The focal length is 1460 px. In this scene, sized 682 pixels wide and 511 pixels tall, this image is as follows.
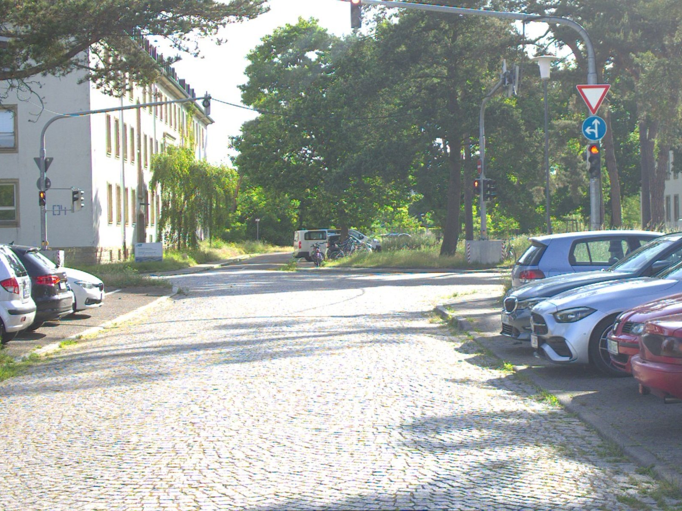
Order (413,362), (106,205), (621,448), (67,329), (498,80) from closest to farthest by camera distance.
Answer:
(621,448) < (413,362) < (67,329) < (498,80) < (106,205)

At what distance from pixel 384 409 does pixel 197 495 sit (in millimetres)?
4216

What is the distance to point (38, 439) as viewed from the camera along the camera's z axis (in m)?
10.9

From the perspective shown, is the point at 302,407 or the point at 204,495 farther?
the point at 302,407

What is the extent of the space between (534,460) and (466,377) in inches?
215

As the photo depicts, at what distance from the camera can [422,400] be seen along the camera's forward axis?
13.1 meters

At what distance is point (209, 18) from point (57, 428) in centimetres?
3033

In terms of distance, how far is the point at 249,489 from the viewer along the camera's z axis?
8627 mm

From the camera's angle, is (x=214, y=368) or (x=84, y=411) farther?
(x=214, y=368)

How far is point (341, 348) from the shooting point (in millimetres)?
18919

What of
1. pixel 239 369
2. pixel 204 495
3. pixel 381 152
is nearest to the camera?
pixel 204 495

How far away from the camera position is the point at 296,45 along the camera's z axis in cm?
7809

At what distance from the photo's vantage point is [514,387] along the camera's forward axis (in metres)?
14.7

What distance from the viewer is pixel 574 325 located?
15.1 metres

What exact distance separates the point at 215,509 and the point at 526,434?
3.72 metres

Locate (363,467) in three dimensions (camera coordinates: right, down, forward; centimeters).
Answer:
(15, 136, 942)

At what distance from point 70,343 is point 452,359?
6.81 meters

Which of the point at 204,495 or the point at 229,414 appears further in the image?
the point at 229,414

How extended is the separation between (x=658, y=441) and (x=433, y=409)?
236cm

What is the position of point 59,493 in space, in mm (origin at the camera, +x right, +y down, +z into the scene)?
(-1642, 1379, 8529)

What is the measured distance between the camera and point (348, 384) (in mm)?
14375

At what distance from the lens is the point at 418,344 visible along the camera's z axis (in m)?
19.8

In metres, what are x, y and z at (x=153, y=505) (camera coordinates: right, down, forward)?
(-1.04, 1.38, 8.11)
